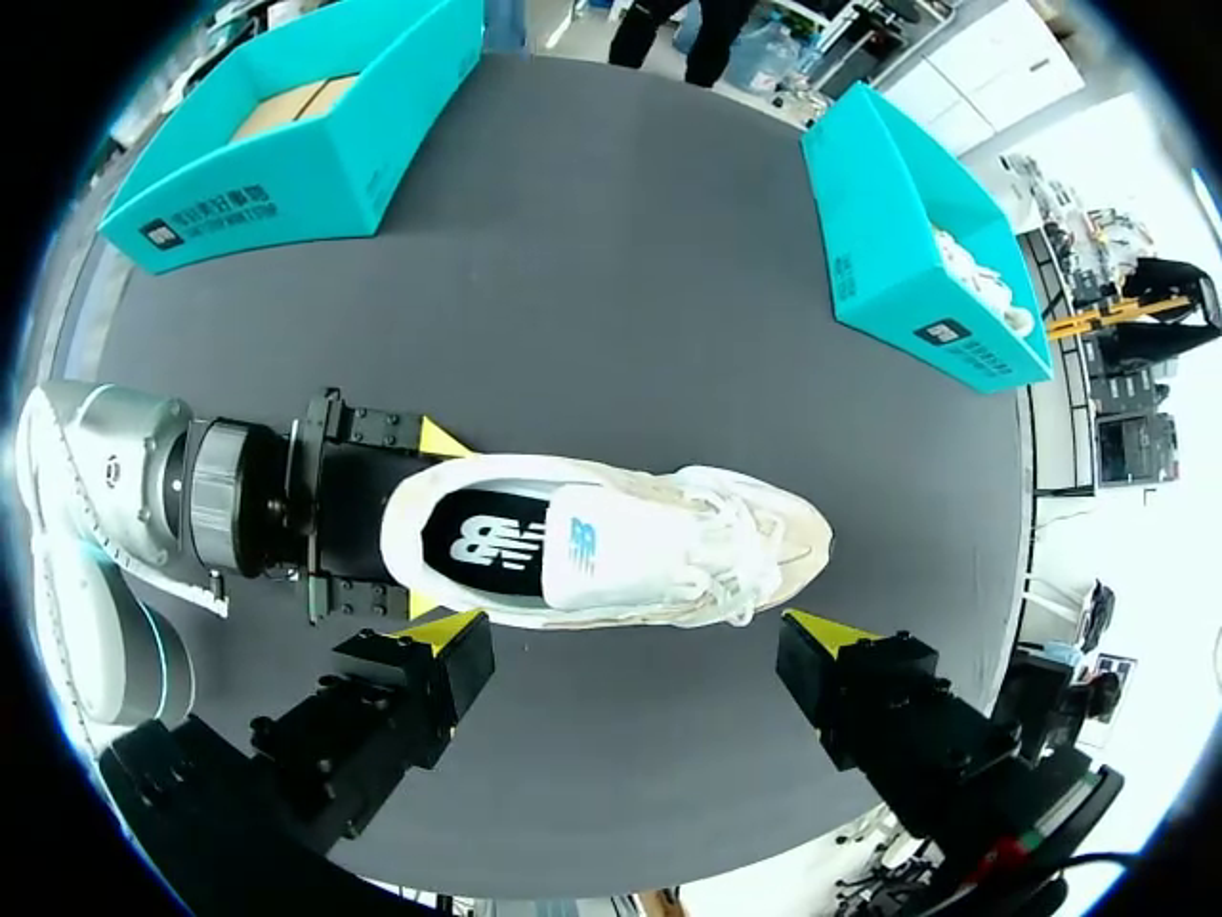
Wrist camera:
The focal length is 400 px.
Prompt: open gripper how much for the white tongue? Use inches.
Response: 3

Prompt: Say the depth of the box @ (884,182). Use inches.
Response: 10

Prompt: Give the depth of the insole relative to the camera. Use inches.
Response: 9

